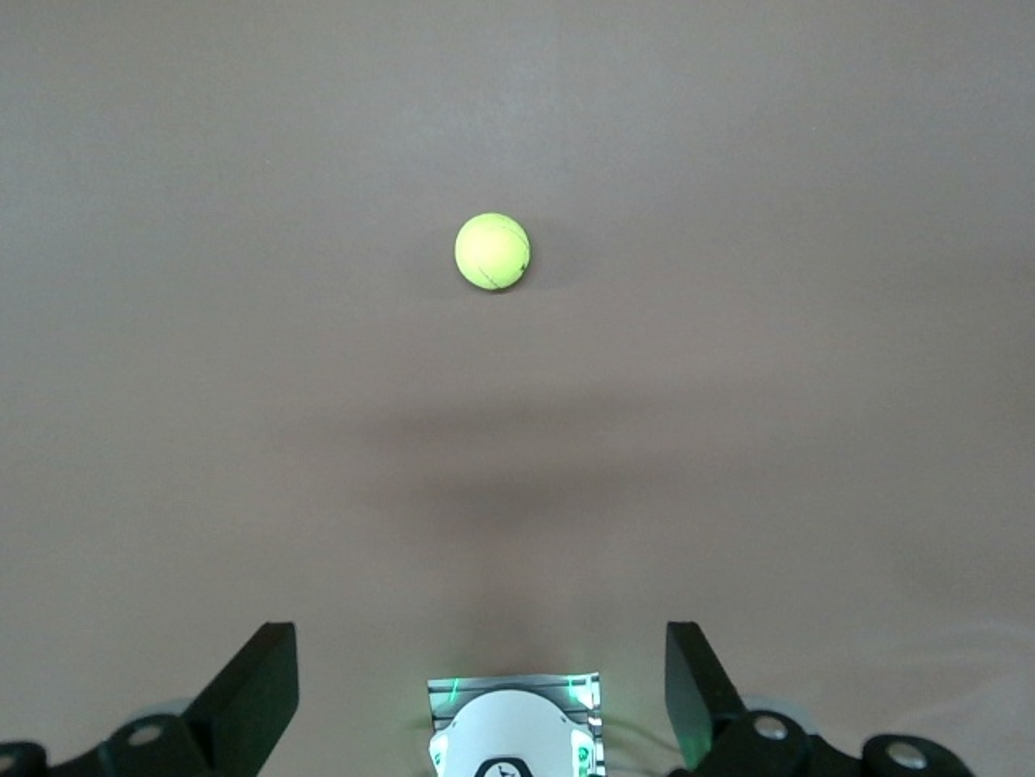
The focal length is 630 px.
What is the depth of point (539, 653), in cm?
69.2
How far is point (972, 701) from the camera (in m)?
0.698
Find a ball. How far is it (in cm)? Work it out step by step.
Location: (494, 251)
Edge pixels: (486, 289), (498, 214)
Span in the image = √((498 − 486)² + (289 − 214)²) = 76 px
Actual span ≈ 6.5 cm
Depth = focal length × actual span / span in the image = 630 × 6.5 / 76 = 53.9 cm
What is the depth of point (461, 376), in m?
0.615
